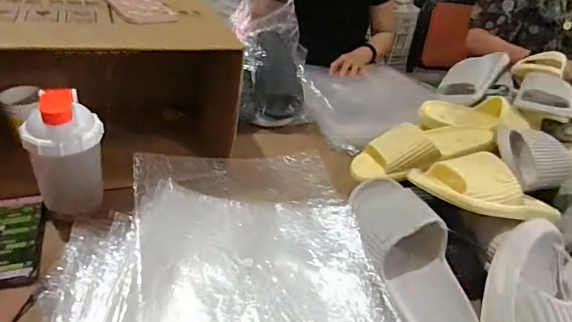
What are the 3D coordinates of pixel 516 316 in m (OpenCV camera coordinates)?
(0.138, 0.094, 0.263)

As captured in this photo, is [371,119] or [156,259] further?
[371,119]

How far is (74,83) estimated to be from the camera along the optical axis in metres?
0.83

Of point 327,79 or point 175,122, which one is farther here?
point 327,79

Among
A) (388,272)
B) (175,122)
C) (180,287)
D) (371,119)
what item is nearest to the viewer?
(180,287)

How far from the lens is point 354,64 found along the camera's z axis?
1295mm

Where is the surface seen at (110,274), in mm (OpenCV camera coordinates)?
(-212, 137, 514)

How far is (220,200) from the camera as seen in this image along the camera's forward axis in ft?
2.08

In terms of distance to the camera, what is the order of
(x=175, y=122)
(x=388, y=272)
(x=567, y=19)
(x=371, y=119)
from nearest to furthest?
(x=388, y=272)
(x=175, y=122)
(x=371, y=119)
(x=567, y=19)

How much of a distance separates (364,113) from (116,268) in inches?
28.19

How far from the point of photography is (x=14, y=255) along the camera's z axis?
565 millimetres

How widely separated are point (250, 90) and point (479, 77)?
53.4 centimetres

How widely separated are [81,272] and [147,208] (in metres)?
0.11

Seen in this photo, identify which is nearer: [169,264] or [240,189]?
[169,264]

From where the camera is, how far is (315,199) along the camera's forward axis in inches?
26.06

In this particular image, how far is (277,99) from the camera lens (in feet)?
3.09

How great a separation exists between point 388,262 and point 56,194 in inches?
18.22

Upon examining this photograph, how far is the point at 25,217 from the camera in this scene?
613mm

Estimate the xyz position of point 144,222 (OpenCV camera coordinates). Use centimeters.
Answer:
(-18.8, 8.1, 56.6)

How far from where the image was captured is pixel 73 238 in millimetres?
567

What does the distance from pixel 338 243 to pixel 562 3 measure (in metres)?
1.41

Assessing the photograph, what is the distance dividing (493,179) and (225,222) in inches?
15.00

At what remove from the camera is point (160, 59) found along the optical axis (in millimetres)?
891
